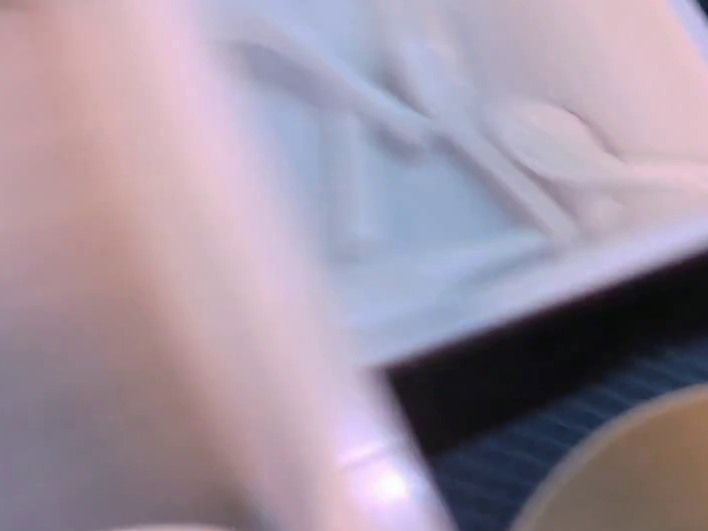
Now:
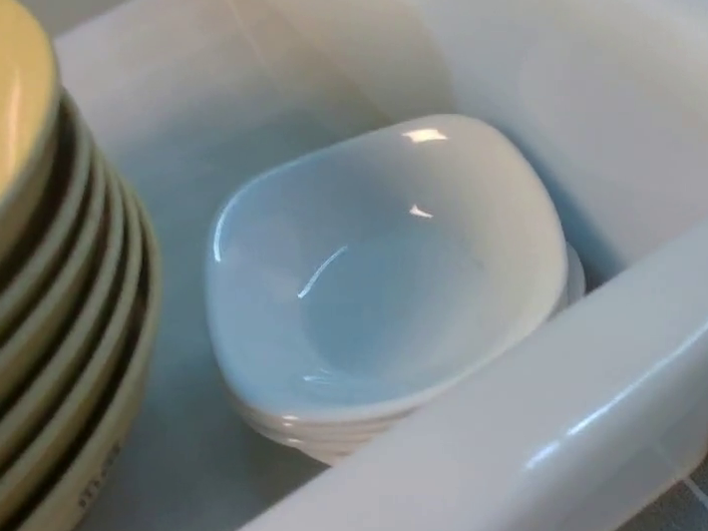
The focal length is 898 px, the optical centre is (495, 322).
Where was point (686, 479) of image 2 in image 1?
out of view
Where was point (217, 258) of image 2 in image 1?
out of view
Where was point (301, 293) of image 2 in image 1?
out of view
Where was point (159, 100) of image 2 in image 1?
out of view
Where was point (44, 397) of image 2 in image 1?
out of view
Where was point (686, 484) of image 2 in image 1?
out of view
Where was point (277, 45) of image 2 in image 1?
out of view
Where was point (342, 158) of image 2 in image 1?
out of view
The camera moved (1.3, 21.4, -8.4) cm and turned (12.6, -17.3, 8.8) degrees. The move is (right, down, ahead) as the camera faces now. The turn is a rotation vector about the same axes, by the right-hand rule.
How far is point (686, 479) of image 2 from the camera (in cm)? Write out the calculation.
Match in image 1: out of view, so can't triangulate
Depth ~ 31.2 cm
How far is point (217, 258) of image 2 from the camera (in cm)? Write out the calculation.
Match in image 1: out of view, so can't triangulate
Depth ~ 31.9 cm
